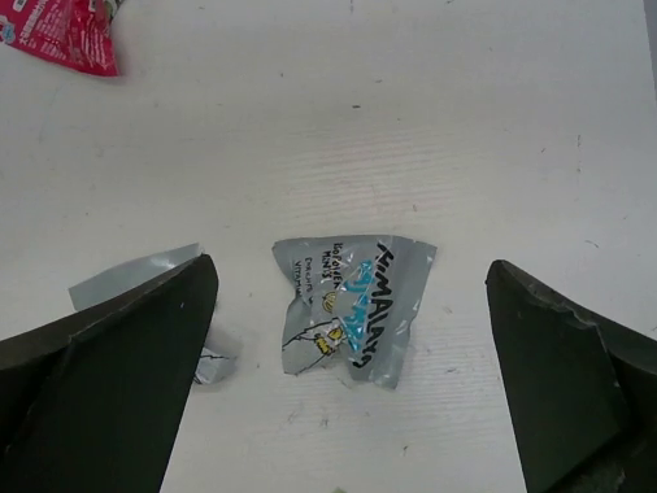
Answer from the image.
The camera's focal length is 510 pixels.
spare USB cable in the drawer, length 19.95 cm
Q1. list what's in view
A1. Two silver-grey packets, part of a red packet, and two dark gripper fingers over a scuffed white surface.

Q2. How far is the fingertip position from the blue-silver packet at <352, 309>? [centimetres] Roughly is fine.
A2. 15 cm.

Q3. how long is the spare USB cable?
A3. 19.95 cm

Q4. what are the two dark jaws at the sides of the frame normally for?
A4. gripping and picking up objects

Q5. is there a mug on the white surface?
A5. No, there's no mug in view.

